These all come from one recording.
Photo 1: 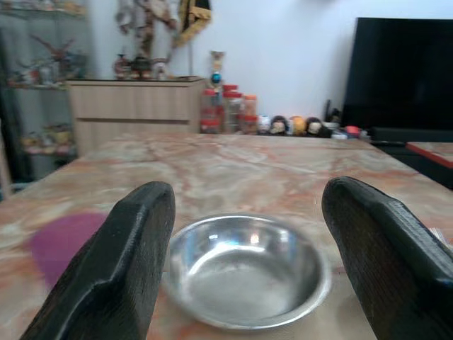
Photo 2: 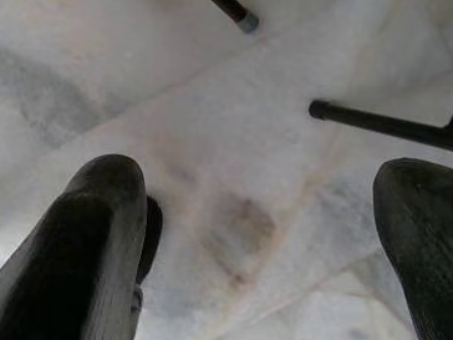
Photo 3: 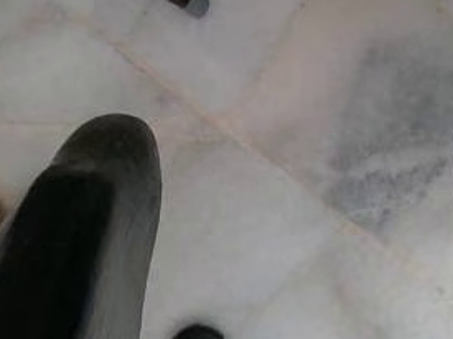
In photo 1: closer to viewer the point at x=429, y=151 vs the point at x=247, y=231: The point at x=247, y=231.
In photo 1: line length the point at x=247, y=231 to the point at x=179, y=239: 9.1 cm.
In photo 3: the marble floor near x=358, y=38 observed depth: 73.7 cm.
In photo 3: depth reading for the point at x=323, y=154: 71.7 cm.
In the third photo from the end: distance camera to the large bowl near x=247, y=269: 34.3 cm.
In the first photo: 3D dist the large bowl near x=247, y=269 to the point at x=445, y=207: 43.1 cm.
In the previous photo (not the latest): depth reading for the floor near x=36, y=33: 63.0 cm.
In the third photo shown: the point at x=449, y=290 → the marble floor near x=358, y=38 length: 28.4 cm.
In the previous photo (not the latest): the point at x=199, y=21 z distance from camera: 64.7 cm.
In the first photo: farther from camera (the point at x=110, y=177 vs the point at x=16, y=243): The point at x=110, y=177.
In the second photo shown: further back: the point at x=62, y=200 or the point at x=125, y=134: The point at x=125, y=134.
